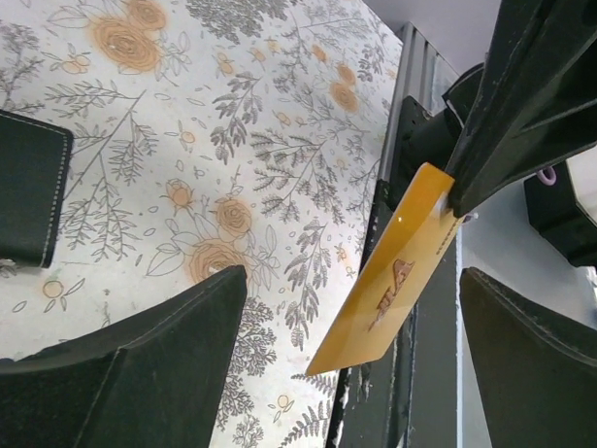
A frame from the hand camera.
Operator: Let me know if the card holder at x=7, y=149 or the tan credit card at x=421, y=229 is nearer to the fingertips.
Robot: Should be the tan credit card.
